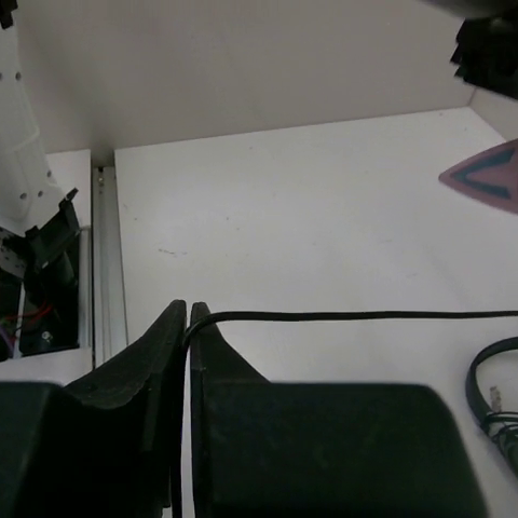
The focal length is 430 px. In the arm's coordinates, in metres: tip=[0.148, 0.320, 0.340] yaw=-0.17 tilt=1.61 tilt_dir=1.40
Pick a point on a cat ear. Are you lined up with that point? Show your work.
Cat ear: at (489, 177)
Where the gripper would land if lowered vertically: (206, 511)
Error right in the picture ≈ 0.163 m
Error up in the picture ≈ 0.104 m
Picture right, in the arm's axes = (cos(yaw), sin(yaw)) = (cos(-0.17), sin(-0.17)) = (0.986, -0.169)
Picture up, in the arm's axes = (-sin(yaw), cos(yaw)) = (0.169, 0.986)
Move = error right × picture right + error up × picture up = 0.163 × (0.986, -0.169) + 0.104 × (0.169, 0.986) = (0.178, 0.075) m
Goal = tip + move = (0.148, 0.320) + (0.178, 0.075) = (0.326, 0.395) m
Length of the move = √(0.178² + 0.075²) = 0.193 m
Lined up (within 0.02 m)? 0.193 ≥ 0.02, so no
